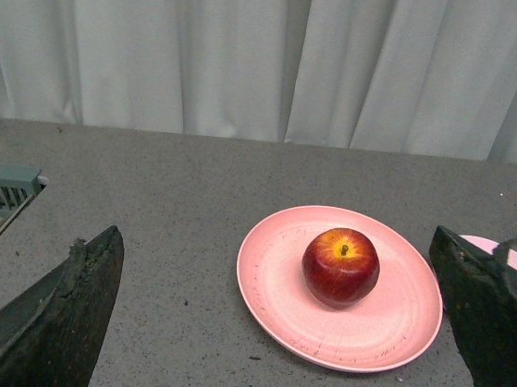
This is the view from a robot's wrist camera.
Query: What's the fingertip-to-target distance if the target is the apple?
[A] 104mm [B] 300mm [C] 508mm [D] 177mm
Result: B
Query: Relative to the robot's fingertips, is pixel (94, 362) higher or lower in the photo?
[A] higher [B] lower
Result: B
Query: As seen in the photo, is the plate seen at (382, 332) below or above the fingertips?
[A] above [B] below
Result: B
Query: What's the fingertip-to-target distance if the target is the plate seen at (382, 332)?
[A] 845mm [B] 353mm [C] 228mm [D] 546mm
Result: B
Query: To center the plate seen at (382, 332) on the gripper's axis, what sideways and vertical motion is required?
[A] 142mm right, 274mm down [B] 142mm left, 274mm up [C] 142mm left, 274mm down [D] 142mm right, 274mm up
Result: A
